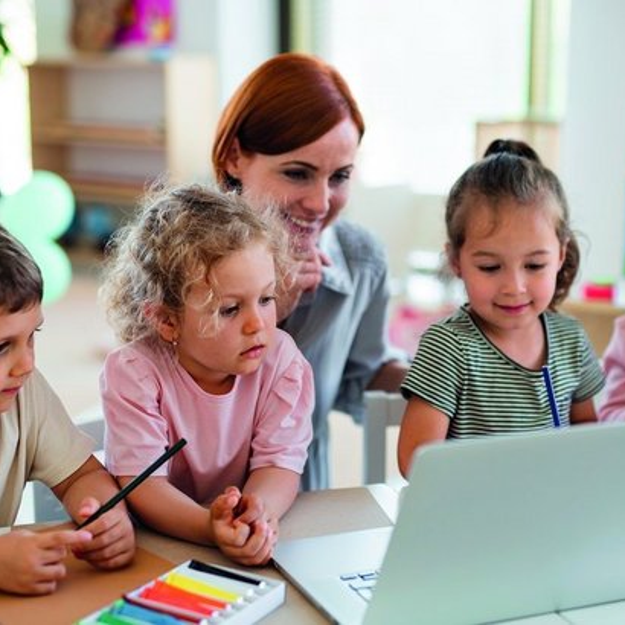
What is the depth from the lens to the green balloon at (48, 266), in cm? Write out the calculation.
Edge pixels: (38, 240), (58, 300)
Real span parallel to the image plane ≈ 26.1 cm
Apparent span = √((58 - 38)² + (300 - 240)²) = 63 px
Focal length ≈ 1060 px
Depth = focal length × real span / apparent span = 1060 × 26.1 / 63 = 439.1 cm
